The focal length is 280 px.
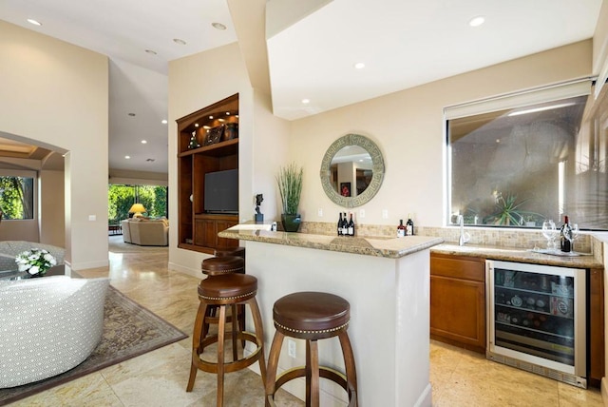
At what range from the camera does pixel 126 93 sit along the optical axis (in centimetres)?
674

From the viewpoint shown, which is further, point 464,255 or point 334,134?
point 334,134

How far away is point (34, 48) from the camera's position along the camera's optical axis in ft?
16.1

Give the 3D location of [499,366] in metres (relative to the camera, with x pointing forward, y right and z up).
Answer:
(2.26, 1.60, -1.33)

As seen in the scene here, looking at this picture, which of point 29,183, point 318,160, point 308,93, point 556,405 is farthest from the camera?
point 29,183

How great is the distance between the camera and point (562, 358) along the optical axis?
2047mm

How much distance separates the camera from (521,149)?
108 inches

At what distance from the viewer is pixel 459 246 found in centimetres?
267

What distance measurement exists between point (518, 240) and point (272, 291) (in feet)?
7.81

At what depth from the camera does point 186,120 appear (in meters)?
5.21

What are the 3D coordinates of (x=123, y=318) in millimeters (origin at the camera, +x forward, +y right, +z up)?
(3141, -2049, -1303)

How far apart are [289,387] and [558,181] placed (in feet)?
9.69

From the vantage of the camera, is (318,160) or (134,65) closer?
(318,160)

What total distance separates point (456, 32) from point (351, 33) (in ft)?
2.63

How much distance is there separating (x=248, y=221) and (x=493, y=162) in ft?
9.91

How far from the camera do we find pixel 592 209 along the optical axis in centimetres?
240

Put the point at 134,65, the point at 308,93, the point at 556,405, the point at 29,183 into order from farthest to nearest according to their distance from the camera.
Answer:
the point at 29,183 > the point at 134,65 > the point at 308,93 > the point at 556,405

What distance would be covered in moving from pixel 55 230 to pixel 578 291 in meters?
11.7

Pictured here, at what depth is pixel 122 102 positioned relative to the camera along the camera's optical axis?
23.0 feet

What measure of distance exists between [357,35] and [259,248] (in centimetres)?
179

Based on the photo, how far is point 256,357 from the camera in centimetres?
188

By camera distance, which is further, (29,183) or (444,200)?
(29,183)

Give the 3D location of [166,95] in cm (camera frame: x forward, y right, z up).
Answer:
(691, -344, 270)
